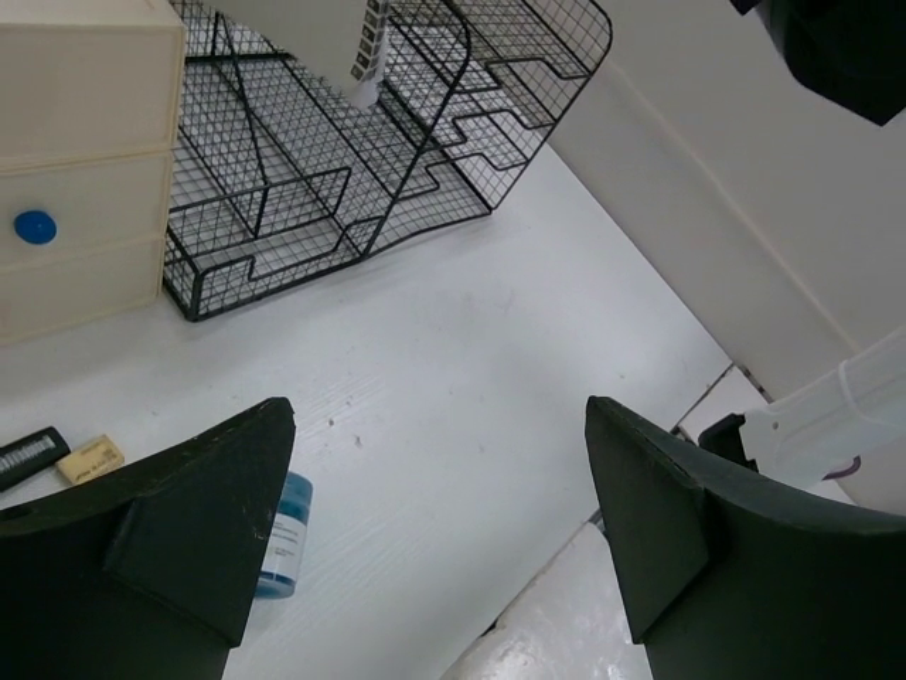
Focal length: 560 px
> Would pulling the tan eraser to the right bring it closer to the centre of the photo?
Yes
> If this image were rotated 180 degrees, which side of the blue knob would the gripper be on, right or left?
Left
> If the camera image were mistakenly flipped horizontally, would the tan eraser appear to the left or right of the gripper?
Right
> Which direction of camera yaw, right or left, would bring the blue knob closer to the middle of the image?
Left
